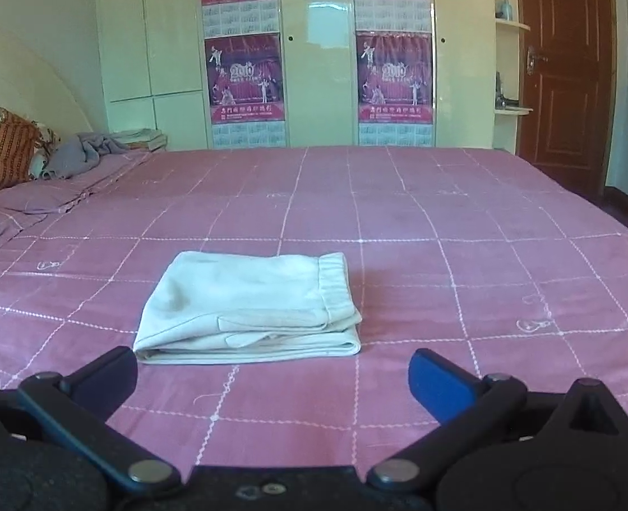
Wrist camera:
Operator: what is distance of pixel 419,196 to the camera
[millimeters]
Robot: The camera is 1039 mm from pixel 419,196.
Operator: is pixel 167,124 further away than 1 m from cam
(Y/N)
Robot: Y.
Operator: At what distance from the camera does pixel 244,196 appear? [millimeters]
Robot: It's 1075 mm away.
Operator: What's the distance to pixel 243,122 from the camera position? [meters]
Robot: 2.106 m from the camera.
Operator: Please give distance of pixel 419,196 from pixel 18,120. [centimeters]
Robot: Best guess: 139.6 cm.
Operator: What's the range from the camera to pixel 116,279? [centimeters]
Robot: It's about 72.6 cm away.
